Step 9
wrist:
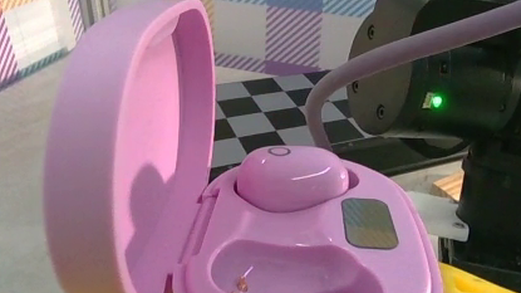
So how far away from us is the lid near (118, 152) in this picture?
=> 2.4in
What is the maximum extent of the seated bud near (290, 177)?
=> 0.8in
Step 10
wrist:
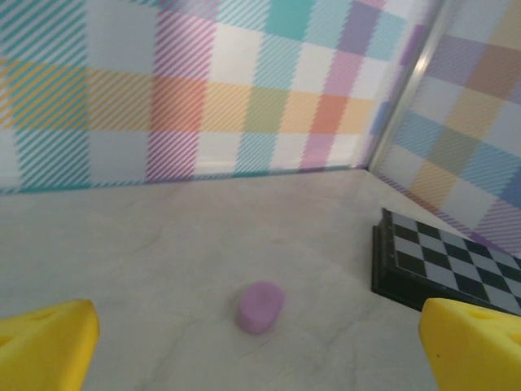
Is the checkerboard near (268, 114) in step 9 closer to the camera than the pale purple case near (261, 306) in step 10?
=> no
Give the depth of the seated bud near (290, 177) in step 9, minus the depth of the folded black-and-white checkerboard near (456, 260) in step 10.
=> -14.6in
